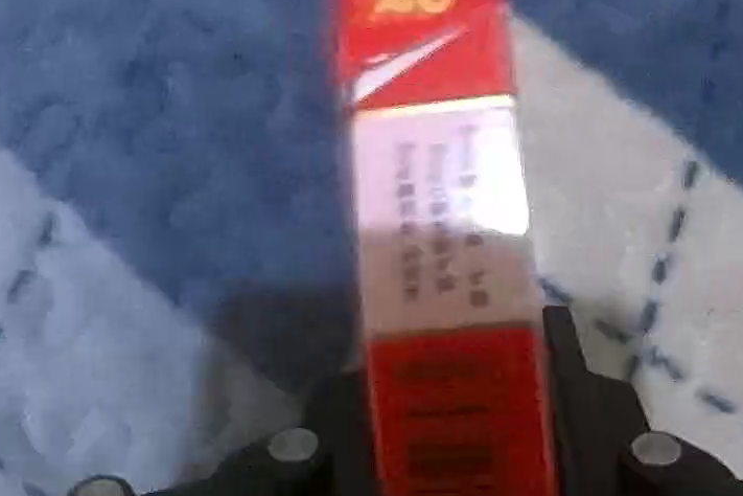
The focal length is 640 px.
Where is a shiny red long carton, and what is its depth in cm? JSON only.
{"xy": [449, 294], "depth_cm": 7.9}
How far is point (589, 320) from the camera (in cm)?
13.1
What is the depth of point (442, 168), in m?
0.081
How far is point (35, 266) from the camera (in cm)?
10.4
